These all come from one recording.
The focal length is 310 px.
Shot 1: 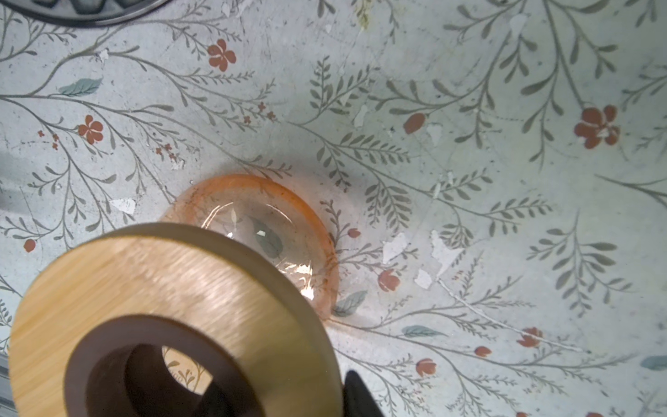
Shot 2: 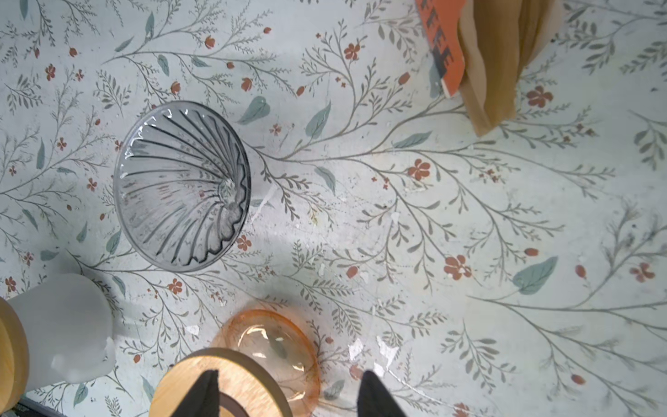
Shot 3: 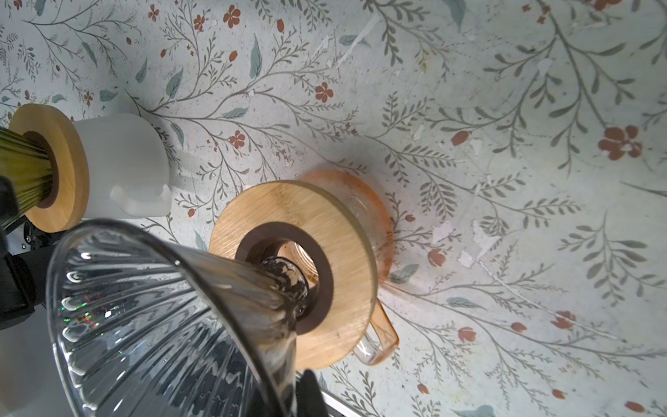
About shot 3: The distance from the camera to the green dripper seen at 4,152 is 178 millimeters.
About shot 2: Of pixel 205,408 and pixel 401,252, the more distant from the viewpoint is pixel 401,252.
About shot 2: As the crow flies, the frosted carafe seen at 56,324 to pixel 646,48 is 494 millimeters.
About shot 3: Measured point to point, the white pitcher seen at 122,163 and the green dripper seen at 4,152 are 78 millimeters apart.
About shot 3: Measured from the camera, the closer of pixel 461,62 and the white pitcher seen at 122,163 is pixel 461,62.
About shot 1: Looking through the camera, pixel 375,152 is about 163 millimeters away.
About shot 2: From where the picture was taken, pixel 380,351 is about 263 millimeters away.
